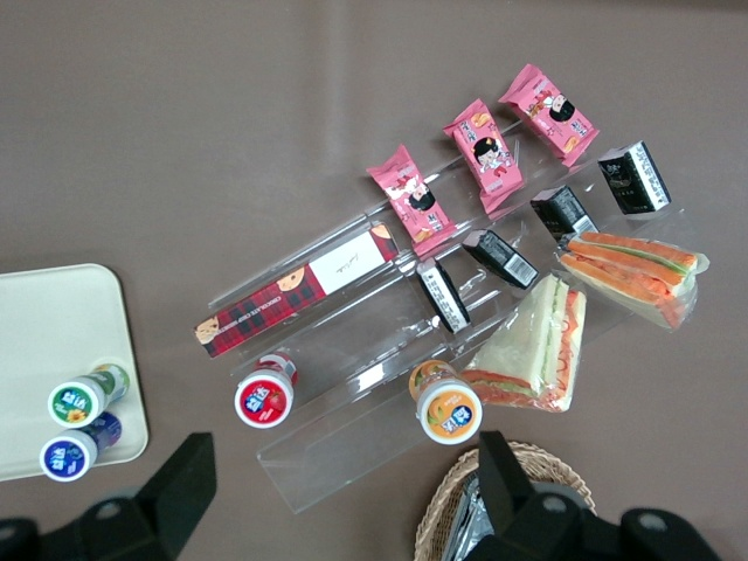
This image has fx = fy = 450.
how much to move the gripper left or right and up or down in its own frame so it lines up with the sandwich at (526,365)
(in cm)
13.3 cm to the right / 4.6 cm down.
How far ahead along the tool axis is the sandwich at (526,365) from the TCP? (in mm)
222 mm.
